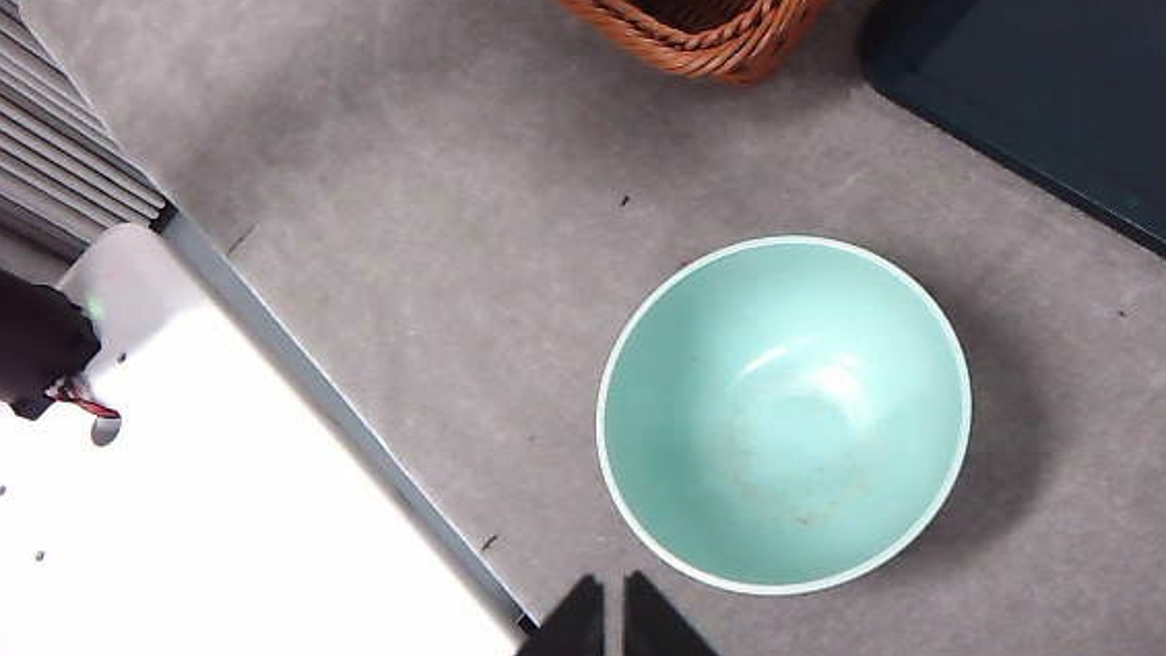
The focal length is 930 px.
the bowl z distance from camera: 347 millimeters.
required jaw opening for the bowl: 117 millimeters.
